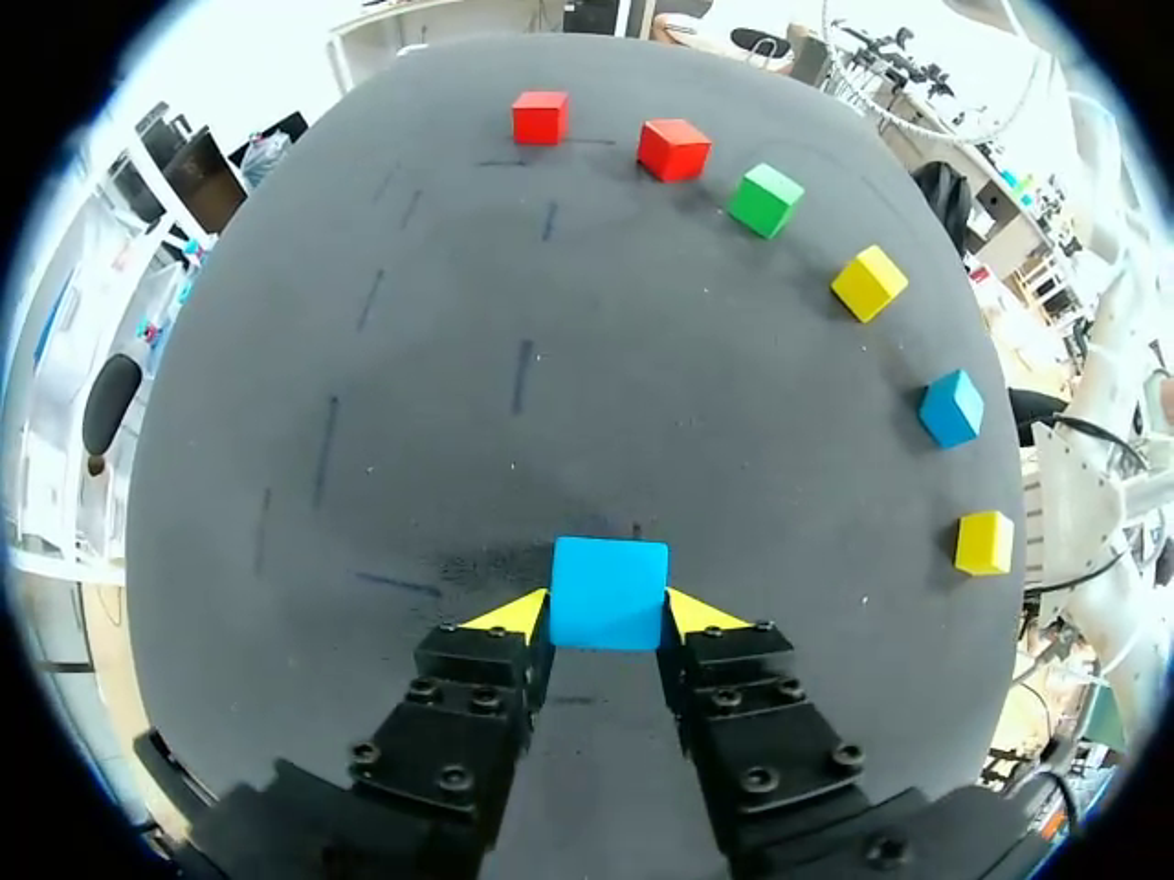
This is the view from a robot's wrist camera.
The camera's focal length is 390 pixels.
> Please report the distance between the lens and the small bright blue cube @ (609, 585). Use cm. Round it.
10
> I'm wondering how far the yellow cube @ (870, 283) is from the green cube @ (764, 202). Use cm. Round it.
7
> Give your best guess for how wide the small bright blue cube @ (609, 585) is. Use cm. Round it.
3
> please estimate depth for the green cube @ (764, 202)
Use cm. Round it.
17
